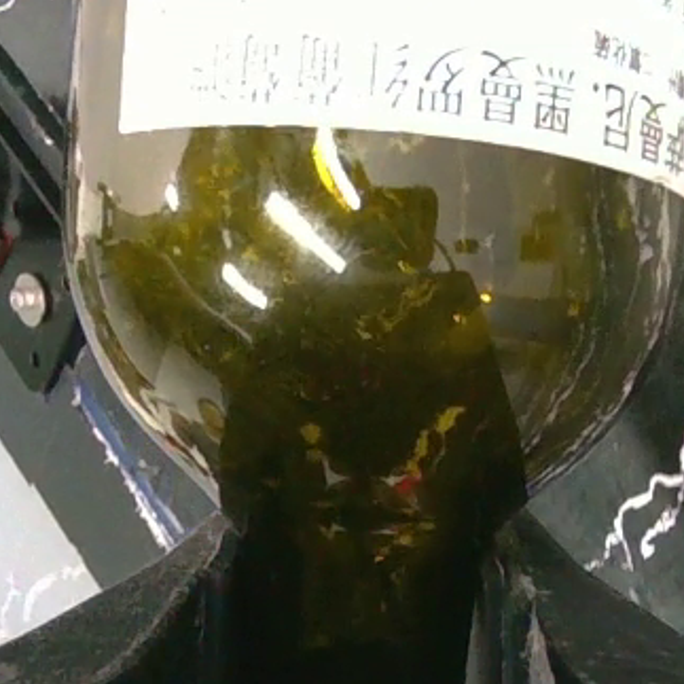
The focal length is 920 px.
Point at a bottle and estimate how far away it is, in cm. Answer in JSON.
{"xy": [390, 85], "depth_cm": 8.0}
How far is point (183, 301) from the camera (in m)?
0.090
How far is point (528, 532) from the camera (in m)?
0.121
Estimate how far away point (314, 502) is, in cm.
10.0
